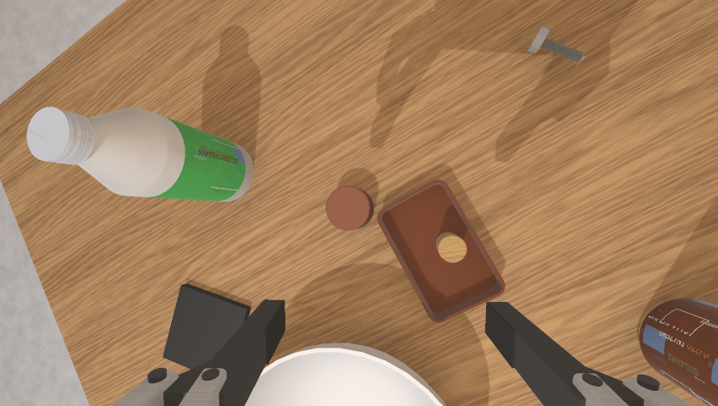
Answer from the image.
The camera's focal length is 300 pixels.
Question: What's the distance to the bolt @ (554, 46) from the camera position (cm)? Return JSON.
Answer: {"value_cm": 25.0}

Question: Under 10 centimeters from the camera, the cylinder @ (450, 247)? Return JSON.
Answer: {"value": false}

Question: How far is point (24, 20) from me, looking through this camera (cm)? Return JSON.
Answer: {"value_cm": 148.7}

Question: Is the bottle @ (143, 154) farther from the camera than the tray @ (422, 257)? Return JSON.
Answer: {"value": false}

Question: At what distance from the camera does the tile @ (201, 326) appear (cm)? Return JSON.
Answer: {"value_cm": 31.0}

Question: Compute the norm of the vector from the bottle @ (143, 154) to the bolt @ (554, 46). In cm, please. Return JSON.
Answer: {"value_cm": 32.0}

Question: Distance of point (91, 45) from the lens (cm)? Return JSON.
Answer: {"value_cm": 36.1}

